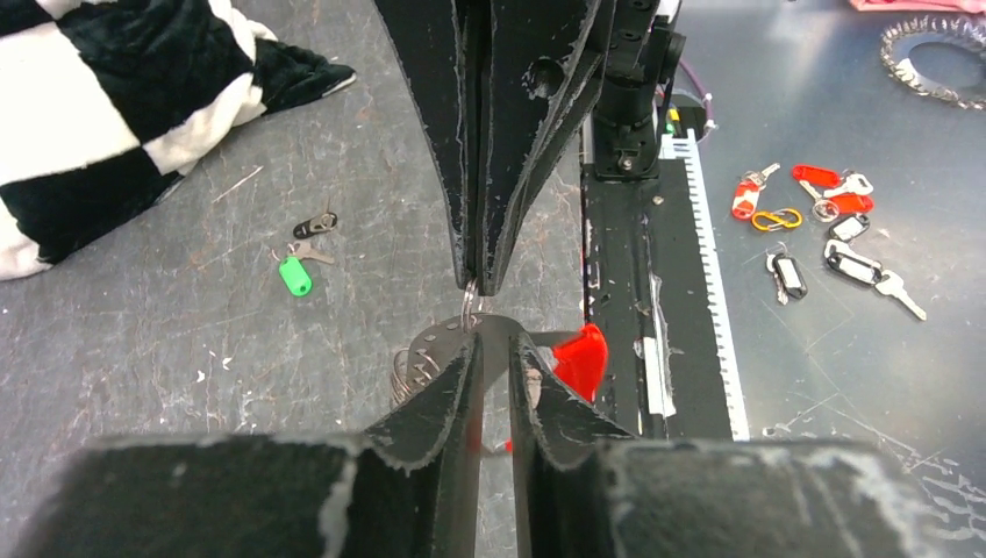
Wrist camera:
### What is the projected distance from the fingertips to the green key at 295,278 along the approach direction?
Approximately 240mm.

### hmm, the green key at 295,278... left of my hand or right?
Left.

